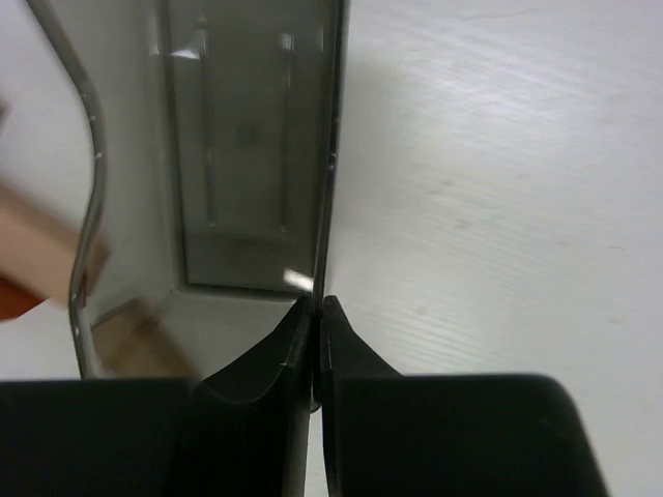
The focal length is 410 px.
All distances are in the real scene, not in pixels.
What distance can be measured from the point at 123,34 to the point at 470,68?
0.133 meters

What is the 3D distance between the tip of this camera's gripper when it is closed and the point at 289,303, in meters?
0.048

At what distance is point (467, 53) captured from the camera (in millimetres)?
152

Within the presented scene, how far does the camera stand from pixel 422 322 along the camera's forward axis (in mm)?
194

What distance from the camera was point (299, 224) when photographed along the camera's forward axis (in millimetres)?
179

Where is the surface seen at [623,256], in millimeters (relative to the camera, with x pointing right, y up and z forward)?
(127, -2, 177)

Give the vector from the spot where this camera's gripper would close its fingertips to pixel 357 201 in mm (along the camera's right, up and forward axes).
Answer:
(16, 41, 25)

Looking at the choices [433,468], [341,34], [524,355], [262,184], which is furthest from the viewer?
[524,355]

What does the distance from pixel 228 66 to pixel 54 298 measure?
140mm

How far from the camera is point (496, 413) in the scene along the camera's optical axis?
1.26 inches

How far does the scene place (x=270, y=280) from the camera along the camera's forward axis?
190mm

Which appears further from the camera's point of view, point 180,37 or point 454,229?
point 454,229

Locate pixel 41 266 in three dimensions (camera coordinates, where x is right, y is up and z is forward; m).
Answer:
(-0.139, -0.007, 0.193)

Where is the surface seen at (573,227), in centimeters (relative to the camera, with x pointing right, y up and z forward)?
(10.2, 1.0, 17.4)

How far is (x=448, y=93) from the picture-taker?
0.158 metres

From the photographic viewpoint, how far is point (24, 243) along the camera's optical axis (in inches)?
7.47

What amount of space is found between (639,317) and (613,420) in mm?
60

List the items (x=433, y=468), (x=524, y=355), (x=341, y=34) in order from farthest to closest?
(x=524, y=355), (x=341, y=34), (x=433, y=468)

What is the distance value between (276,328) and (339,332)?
17 millimetres

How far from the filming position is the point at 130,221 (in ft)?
0.602

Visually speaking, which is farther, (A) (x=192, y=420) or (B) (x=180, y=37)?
(B) (x=180, y=37)

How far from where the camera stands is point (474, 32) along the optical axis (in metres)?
0.150

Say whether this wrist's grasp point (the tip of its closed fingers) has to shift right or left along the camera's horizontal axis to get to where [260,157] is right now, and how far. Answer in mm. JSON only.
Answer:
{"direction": "left", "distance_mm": 25}

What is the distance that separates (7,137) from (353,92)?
0.487 ft

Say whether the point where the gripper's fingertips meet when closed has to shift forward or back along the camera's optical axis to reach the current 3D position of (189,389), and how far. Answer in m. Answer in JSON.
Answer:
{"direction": "back", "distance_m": 0.109}

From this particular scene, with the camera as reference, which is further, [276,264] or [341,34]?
[276,264]

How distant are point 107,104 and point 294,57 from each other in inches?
3.14
